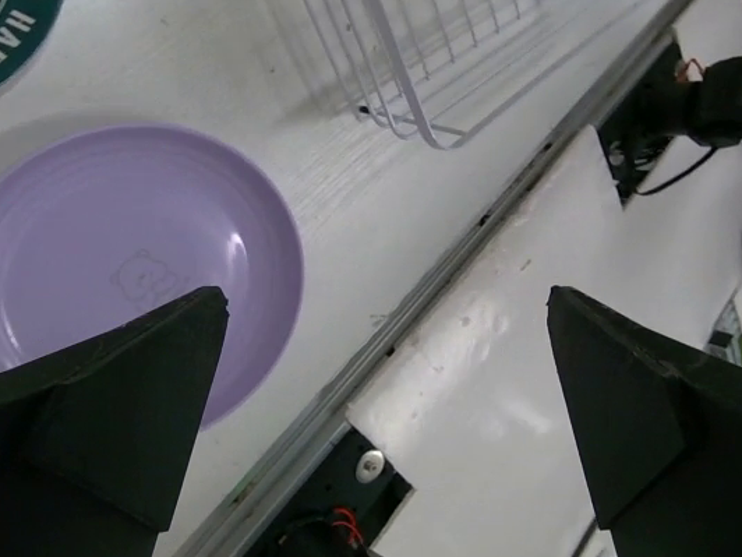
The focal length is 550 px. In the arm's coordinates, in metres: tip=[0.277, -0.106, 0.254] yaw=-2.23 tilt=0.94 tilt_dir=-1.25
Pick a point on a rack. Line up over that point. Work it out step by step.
Rack: at (428, 23)
Spot straight below the gripper: (164, 220)
Gap right in the image ≈ 0.216 m
Gap up in the image ≈ 0.146 m
Image right, in the arm's axes = (cos(yaw), sin(yaw)) = (cos(-2.23), sin(-2.23)) = (-0.612, -0.790)
Image up, in the arm's axes = (-sin(yaw), cos(yaw)) = (0.790, -0.612)
Move = gap right × image right + gap up × image up = 0.216 × (-0.612, -0.790) + 0.146 × (0.790, -0.612) = (-0.017, -0.260) m
Target = tip + move = (0.277, -0.106) + (-0.017, -0.260) = (0.260, -0.366) m
Distance to move = √((-0.017)² + (-0.260)²) = 0.261 m
Lined up before the move (within 0.02 m)? 0.261 ≥ 0.02, so no
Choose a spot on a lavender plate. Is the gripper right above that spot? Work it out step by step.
Lavender plate: at (109, 260)
Spot straight below the gripper: (164, 220)
Gap right in the image ≈ -0.033 m
Gap up in the image ≈ -0.022 m
Image right, in the arm's axes = (cos(yaw), sin(yaw)) = (cos(-2.23), sin(-2.23)) = (-0.612, -0.790)
Image up, in the arm's axes = (-sin(yaw), cos(yaw)) = (0.790, -0.612)
Move = gap right × image right + gap up × image up = -0.033 × (-0.612, -0.790) + (-0.022) × (0.790, -0.612) = (0.003, 0.040) m
Target = tip + move = (0.277, -0.106) + (0.003, 0.040) = (0.280, -0.066) m
Distance to move = √(0.003² + 0.040²) = 0.040 m
Lined up (within 0.02 m)? 0.040 ≥ 0.02, so no
